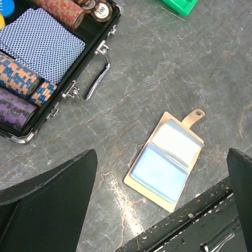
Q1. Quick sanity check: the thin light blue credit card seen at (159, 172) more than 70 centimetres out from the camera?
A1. Nope.

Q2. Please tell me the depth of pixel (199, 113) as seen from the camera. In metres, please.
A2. 0.424 metres.

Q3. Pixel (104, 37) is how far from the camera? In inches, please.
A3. It's about 15.7 inches away.

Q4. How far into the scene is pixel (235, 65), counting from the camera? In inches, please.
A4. Depth: 21.6 inches.

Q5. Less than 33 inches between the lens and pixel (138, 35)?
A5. Yep.

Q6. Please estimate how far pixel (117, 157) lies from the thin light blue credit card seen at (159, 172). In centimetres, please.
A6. 7.5 centimetres

